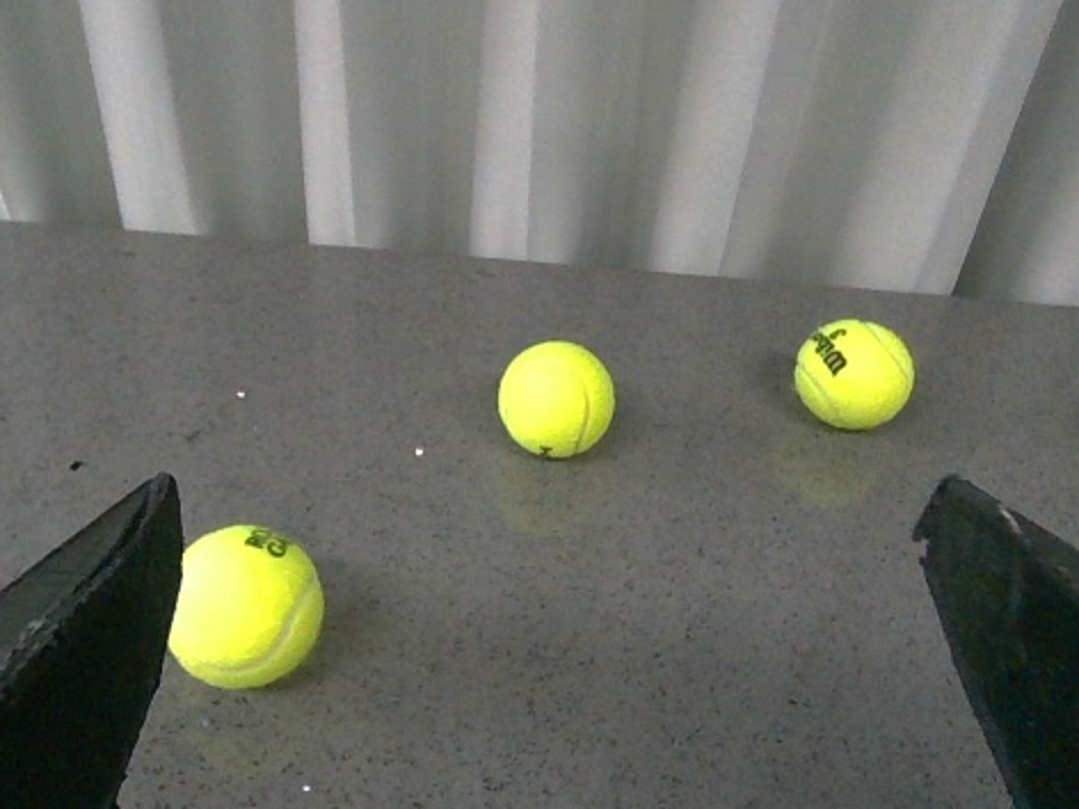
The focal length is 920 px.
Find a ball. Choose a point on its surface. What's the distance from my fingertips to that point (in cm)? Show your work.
Where the fingertips would meet: pixel (543, 515), depth ≈ 10.2 cm
Ball: pixel (248, 609), depth ≈ 36.1 cm
Ahead = object depth - fingertip depth = 36.1 - 10.2 = 25.9 cm
Right of the fingertips ≈ -9.4 cm
Down from the fingertips ≈ 9.2 cm
Total distance = √(ahead² + right² + down²) = √(25.9² + (-9.4)² + 9.2²) = 29.0 cm
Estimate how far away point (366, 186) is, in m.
0.710
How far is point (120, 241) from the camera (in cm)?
73.3
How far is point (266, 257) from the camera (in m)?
0.725
